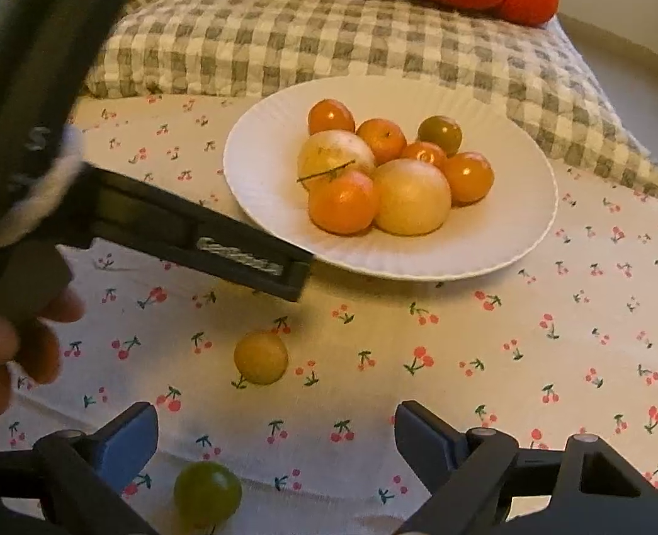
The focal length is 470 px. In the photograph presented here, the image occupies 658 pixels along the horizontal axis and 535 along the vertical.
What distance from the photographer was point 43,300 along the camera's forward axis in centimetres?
13.7

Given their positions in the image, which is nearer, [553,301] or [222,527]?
[222,527]

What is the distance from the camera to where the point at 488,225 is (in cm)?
26.8

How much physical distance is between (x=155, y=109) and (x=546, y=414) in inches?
15.37

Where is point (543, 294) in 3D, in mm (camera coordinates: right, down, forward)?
(137, 15, 275)

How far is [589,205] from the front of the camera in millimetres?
332

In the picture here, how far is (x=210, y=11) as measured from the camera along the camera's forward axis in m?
0.404

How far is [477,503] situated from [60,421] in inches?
8.25

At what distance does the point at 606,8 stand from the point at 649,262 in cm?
213.1

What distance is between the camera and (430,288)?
0.882 ft

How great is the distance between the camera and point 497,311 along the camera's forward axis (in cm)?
26.3

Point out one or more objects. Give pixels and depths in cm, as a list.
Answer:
- cherry-print cloth [595,377]: 23.5 cm

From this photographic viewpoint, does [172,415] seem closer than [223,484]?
No

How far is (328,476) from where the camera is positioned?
0.630ft

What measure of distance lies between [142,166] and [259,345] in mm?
204

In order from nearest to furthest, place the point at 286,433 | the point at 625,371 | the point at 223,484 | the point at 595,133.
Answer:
the point at 223,484, the point at 286,433, the point at 625,371, the point at 595,133

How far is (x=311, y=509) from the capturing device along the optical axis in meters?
0.181

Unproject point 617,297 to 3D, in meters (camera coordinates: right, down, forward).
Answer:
(0.199, 0.016, 0.277)
